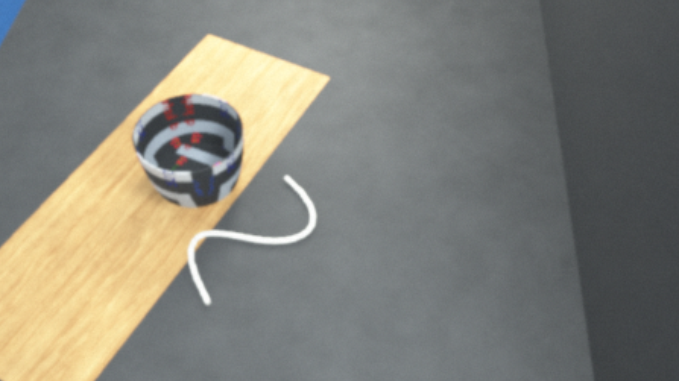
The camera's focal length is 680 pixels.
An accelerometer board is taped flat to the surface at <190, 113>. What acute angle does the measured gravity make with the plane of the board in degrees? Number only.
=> 6
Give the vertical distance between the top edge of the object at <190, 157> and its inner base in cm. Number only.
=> 8
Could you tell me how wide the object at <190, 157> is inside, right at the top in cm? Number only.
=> 14
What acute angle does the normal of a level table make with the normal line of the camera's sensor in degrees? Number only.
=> 40
